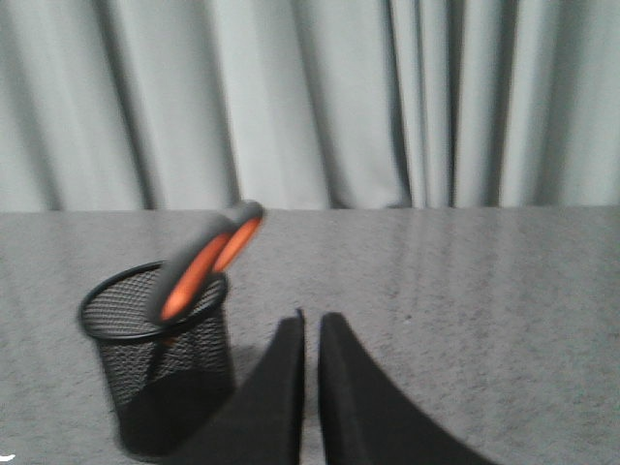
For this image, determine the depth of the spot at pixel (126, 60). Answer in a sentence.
Measured from the camera, the spot at pixel (126, 60) is 0.658 metres away.

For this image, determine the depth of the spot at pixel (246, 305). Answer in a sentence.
Measured from the camera, the spot at pixel (246, 305) is 0.447 metres away.

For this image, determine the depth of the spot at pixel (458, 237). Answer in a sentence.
Measured from the camera, the spot at pixel (458, 237) is 0.543 metres away.

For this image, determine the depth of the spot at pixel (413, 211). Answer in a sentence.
Measured from the camera, the spot at pixel (413, 211) is 0.620 metres away.

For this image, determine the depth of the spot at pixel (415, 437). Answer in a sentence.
Measured from the camera, the spot at pixel (415, 437) is 0.065 metres away.

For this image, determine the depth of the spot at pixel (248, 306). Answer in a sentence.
Measured from the camera, the spot at pixel (248, 306) is 0.447 metres away.

